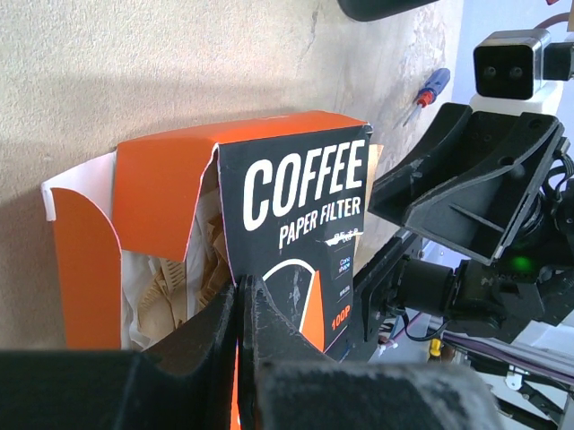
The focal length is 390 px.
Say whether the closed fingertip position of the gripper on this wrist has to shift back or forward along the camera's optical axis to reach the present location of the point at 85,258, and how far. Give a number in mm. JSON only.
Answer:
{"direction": "back", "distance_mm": 32}

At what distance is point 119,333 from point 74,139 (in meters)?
0.069

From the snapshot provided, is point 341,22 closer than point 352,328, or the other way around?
point 341,22

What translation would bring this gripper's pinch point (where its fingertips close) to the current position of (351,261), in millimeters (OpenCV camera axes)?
(54, 2, 84)

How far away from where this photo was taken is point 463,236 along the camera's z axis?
25.1cm

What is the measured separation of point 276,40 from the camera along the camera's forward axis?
21.7 cm

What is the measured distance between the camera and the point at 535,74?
0.853 ft

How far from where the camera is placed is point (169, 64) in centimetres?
15.9

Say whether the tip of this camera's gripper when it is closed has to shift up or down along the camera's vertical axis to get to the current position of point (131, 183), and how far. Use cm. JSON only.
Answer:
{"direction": "up", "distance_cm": 3.6}

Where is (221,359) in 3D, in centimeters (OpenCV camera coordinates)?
(-1.4, 3.1, 8.2)

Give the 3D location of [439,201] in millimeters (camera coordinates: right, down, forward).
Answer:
(90, -8, 233)

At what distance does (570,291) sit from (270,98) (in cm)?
30.3

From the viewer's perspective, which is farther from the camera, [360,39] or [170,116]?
[360,39]

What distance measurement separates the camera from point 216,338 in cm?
8.4

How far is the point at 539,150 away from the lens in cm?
25.0

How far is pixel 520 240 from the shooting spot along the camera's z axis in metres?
0.320

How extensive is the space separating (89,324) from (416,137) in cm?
45.2

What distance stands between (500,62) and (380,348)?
0.371 meters

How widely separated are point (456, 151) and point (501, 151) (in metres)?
0.037

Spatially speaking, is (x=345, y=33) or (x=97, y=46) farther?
(x=345, y=33)

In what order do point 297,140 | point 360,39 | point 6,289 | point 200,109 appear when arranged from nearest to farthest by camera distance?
point 6,289
point 297,140
point 200,109
point 360,39

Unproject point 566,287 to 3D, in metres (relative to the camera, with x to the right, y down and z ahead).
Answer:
(0.229, 0.059, 0.326)

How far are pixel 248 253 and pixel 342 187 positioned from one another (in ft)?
0.250

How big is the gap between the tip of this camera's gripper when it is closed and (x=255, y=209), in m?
0.029

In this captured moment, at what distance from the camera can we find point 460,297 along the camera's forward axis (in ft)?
1.438

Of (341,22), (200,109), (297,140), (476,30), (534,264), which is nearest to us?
(297,140)

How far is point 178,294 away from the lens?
13.5 centimetres
